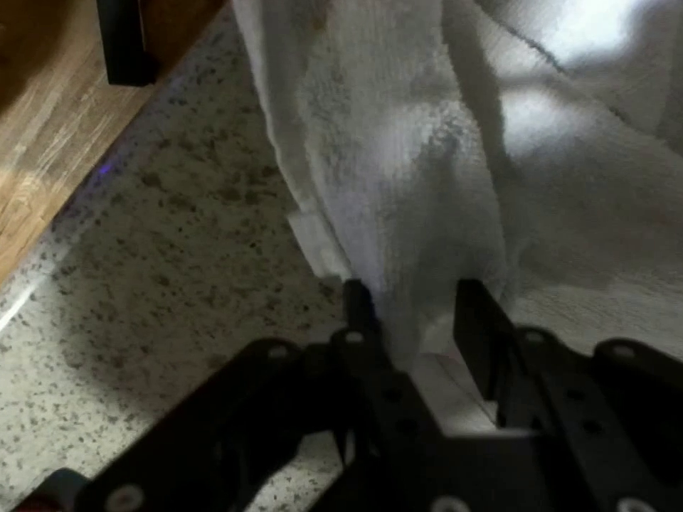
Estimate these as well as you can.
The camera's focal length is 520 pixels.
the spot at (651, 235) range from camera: 18.7 cm
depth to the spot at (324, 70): 15.8 cm
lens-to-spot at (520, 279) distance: 19.8 cm
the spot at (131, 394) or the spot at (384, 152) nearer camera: the spot at (384, 152)
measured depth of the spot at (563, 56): 16.4 cm
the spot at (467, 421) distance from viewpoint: 24.1 cm
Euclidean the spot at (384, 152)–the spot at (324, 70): 3.1 cm
